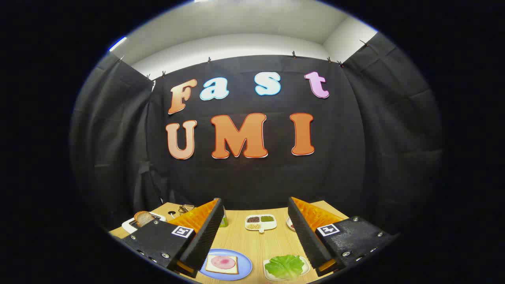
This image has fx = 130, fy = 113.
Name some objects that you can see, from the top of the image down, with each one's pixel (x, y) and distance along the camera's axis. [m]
pink letter: [315, 81], 0.809 m
blue letter: [269, 85], 0.816 m
blue letter: [216, 88], 0.843 m
orange letter: [180, 92], 0.876 m
orange letter: [171, 129], 0.877 m
orange letter: [251, 130], 0.807 m
orange letter: [303, 146], 0.797 m
white divided dish: [269, 225], 0.523 m

